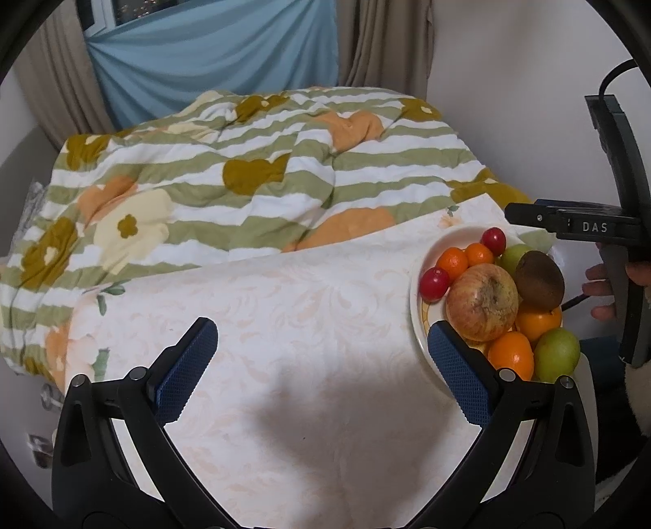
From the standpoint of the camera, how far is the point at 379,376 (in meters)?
0.20

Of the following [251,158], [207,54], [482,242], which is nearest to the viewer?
[482,242]

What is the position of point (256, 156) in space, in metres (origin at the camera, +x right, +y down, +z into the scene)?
(-0.199, -0.273, 0.685)

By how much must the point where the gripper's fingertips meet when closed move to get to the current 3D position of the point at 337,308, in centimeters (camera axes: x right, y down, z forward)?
(1.4, 2.3, 11.0)

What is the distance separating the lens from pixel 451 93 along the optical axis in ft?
2.83

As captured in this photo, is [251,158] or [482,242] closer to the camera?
[482,242]

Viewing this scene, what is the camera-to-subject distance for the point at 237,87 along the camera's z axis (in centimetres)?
108.8

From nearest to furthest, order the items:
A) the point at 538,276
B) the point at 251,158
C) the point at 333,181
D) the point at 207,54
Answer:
the point at 538,276 < the point at 333,181 < the point at 251,158 < the point at 207,54

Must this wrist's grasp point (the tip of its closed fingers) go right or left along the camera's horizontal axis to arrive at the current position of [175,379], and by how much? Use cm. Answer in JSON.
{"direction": "left", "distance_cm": 5.1}

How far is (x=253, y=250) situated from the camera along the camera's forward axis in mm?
443

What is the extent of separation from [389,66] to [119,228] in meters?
1.37

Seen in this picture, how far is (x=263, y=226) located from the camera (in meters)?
0.47

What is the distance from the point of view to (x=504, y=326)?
16.4 cm

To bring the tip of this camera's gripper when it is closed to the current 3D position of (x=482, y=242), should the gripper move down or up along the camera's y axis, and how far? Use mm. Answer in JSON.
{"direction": "up", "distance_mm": 42}

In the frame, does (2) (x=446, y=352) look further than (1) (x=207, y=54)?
No

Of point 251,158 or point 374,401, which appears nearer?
point 374,401

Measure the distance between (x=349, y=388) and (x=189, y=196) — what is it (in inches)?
23.00

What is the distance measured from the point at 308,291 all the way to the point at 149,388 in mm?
200

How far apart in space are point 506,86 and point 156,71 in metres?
1.59

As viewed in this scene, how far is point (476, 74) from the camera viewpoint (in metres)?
0.67

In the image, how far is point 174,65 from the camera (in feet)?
2.82

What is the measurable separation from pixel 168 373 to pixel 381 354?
191 mm

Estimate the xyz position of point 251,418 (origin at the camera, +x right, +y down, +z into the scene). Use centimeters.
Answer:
(-6.4, 15.2, 17.9)

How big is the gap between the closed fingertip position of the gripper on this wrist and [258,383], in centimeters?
12.6

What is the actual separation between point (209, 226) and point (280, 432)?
47.6 cm

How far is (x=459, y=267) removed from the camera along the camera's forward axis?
0.22 meters

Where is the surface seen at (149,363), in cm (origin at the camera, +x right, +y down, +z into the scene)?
(-18.8, 12.4, 20.0)
